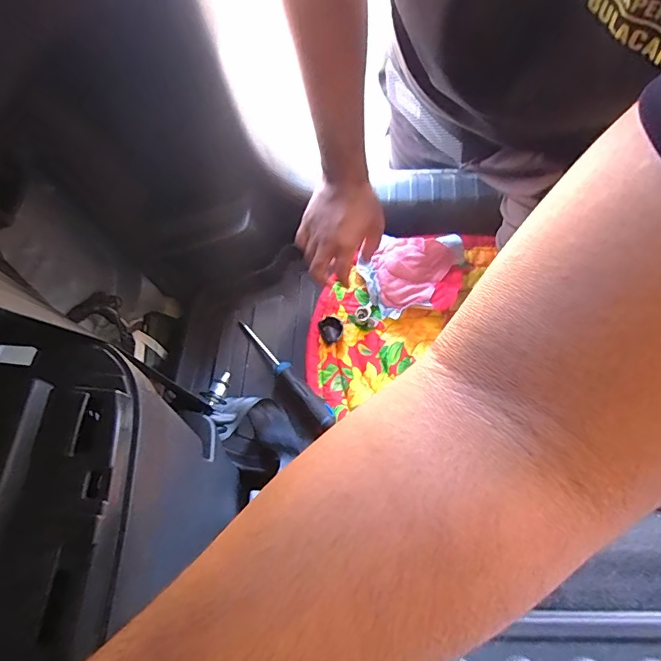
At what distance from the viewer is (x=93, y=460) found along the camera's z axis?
10.18 inches

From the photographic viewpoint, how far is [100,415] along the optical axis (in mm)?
269

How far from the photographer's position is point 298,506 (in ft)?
0.522

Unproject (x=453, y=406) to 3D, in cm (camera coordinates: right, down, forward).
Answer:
(4.2, 2.6, 15.8)

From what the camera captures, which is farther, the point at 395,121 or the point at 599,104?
the point at 395,121

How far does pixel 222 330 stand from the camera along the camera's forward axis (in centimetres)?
68.7

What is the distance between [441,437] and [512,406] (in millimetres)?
25

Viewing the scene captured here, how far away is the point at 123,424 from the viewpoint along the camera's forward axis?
0.271 meters

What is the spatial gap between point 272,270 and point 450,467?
0.587m

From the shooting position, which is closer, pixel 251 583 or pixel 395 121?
pixel 251 583

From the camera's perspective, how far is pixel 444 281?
0.676 meters

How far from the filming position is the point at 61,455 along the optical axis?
258mm

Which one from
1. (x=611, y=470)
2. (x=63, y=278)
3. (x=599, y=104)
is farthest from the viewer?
(x=63, y=278)

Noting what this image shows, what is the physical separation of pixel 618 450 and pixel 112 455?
24.4cm

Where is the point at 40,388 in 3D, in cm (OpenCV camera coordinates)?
(-16.8, 3.3, 26.9)

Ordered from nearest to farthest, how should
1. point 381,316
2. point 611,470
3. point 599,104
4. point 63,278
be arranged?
1. point 611,470
2. point 599,104
3. point 63,278
4. point 381,316

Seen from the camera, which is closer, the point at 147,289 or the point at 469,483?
the point at 469,483

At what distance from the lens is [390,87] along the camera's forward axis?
2.056 ft

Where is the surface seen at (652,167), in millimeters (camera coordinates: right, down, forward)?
(86, -44, 124)

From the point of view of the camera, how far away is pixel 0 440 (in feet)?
0.907

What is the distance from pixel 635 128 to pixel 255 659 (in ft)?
0.635

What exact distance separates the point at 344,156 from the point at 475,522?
46.7 cm

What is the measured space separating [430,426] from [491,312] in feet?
0.142
